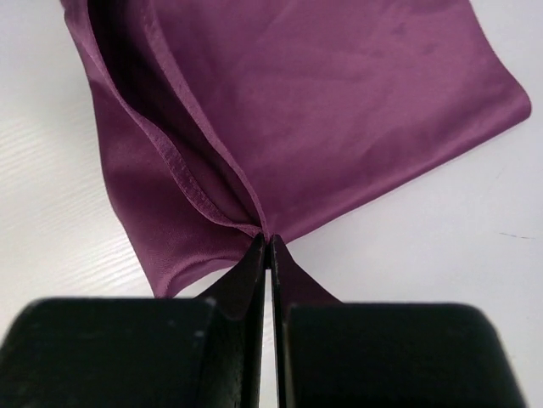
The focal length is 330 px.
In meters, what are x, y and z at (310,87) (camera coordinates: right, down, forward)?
(0.031, -0.097, 0.277)

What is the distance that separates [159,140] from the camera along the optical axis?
0.200 m

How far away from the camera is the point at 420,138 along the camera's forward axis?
287 millimetres

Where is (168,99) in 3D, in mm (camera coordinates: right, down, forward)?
(-67, -67, 213)

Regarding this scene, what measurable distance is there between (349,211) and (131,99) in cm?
18.1

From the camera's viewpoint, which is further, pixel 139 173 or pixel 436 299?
pixel 436 299

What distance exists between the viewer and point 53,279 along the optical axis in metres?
0.243

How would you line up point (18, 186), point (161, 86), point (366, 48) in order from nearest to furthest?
point (161, 86) → point (18, 186) → point (366, 48)

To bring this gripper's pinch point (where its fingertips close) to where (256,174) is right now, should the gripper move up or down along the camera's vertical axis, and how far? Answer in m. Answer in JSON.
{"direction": "up", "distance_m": 0.041}

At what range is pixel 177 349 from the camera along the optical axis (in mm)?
30

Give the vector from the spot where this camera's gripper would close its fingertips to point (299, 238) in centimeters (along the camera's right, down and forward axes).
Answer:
(2.5, 1.0, 12.2)

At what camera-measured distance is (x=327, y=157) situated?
0.900 ft

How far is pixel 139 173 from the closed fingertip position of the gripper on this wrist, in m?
0.117

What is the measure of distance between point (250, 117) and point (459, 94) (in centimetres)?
19.0

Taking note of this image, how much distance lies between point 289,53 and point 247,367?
267mm

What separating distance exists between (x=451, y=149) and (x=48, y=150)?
328 millimetres

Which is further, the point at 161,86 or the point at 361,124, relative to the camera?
the point at 361,124

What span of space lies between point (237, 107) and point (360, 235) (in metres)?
0.146

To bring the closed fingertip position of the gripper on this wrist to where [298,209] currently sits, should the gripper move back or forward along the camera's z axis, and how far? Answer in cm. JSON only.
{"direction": "forward", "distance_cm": 11.8}

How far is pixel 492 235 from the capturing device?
0.981 ft

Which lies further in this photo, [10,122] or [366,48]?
[366,48]

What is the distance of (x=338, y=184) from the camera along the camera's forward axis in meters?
0.274

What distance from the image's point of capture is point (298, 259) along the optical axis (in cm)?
27.1

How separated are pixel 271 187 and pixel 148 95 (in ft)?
0.362

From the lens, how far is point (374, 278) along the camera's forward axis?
11.02 inches

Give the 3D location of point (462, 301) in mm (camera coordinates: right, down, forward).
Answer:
(168, 86, 291)

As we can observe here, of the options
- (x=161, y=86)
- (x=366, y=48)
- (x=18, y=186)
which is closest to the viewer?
(x=161, y=86)
